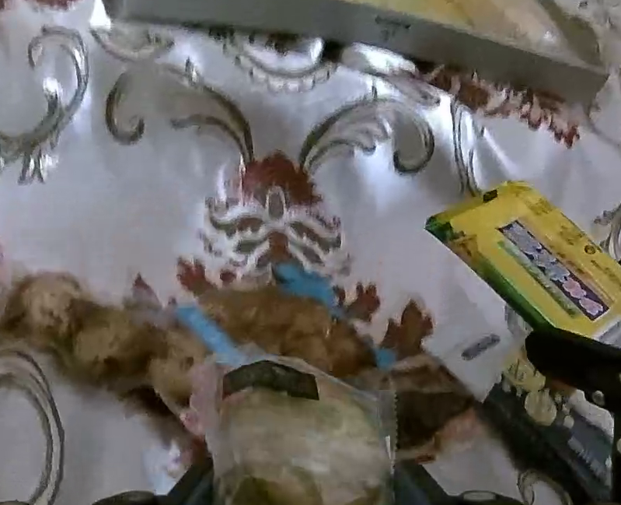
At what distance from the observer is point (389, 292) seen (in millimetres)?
295

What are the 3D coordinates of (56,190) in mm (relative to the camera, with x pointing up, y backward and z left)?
(32, -250, 118)

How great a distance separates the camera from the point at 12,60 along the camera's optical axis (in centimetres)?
23.3

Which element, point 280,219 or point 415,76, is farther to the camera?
point 415,76

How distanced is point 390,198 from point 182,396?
160 millimetres

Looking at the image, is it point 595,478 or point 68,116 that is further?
point 68,116

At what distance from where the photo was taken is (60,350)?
19.5 centimetres

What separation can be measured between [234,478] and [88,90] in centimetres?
19.3

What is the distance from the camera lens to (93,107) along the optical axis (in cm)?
25.0

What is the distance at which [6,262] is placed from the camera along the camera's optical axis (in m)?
0.218

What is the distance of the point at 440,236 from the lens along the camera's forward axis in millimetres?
215

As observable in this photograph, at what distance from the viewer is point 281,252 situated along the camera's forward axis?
280 millimetres

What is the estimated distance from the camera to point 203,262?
0.255 meters

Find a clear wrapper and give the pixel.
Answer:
(303,454)

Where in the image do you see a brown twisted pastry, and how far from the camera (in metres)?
(101, 328), 0.198 metres

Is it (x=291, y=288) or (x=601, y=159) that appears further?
(x=601, y=159)

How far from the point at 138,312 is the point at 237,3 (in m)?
0.211

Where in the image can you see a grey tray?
(349, 19)

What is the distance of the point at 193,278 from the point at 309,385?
0.112m

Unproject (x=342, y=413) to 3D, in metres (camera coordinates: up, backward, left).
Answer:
(-0.042, -0.147, -0.008)
